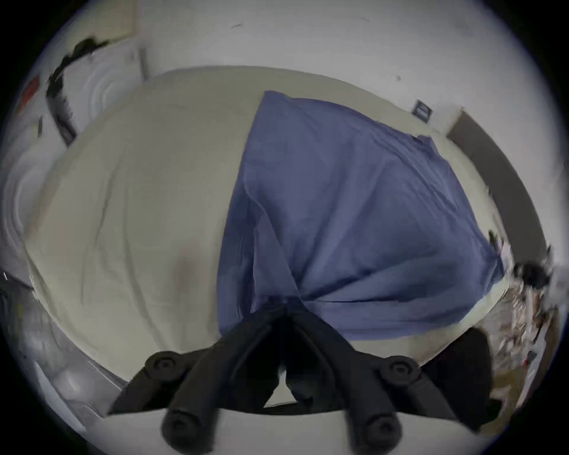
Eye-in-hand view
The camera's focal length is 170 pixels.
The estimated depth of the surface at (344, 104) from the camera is 385 mm.
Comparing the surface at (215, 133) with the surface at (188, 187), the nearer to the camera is the surface at (188, 187).
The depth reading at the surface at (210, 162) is 190 mm.
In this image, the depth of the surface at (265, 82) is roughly 396 mm.
